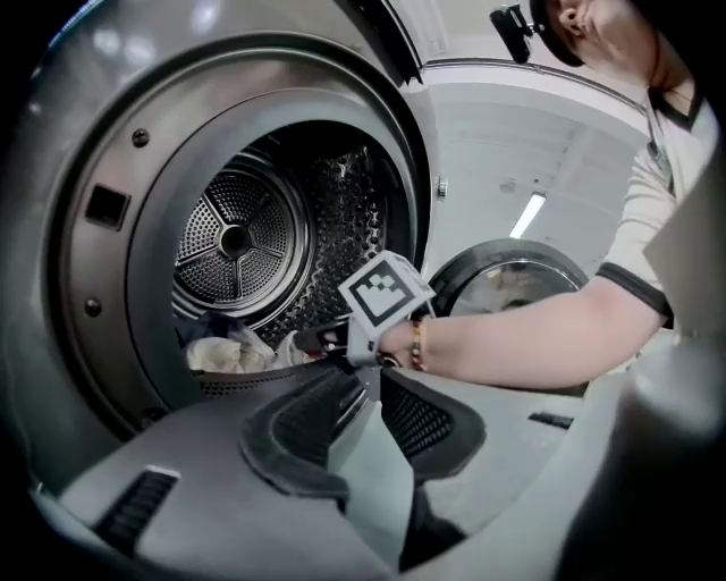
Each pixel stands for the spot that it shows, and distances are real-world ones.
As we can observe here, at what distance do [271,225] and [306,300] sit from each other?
305mm

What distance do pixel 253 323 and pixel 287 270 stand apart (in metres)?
0.24

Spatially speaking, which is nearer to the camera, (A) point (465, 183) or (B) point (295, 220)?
(B) point (295, 220)

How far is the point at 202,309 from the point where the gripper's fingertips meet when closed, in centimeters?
56.7

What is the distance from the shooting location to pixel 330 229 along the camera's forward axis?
0.62 meters

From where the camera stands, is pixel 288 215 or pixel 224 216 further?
pixel 288 215

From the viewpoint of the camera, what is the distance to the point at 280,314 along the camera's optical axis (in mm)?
614

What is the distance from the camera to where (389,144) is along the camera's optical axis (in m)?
0.18

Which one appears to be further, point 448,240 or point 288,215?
point 448,240

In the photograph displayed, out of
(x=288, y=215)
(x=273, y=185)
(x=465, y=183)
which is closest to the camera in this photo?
(x=273, y=185)

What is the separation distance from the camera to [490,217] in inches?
105.04

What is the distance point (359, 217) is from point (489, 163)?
2.46 meters

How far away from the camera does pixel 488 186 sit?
203.2 cm

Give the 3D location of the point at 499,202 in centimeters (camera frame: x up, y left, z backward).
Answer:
(138.7, -227.6, -221.0)

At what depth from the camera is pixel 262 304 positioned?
23.00 inches

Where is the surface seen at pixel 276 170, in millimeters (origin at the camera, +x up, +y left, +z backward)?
(378, 278, -463)

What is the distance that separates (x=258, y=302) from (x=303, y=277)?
20.2 centimetres

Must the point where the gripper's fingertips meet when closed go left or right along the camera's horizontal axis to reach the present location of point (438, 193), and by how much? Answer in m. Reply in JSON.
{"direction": "right", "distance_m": 0.178}

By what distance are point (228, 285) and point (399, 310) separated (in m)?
0.56

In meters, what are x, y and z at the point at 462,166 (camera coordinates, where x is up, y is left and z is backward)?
(1.693, -1.414, -1.914)

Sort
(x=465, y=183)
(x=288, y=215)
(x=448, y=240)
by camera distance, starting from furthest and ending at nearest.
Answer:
(x=448, y=240) → (x=465, y=183) → (x=288, y=215)

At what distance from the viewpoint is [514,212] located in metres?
2.23

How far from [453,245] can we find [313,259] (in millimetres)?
4788

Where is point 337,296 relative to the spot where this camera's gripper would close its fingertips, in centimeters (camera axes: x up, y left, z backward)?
(1.7, 9.3, -49.1)

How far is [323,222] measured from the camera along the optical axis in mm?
622

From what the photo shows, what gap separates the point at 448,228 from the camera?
12.208 ft
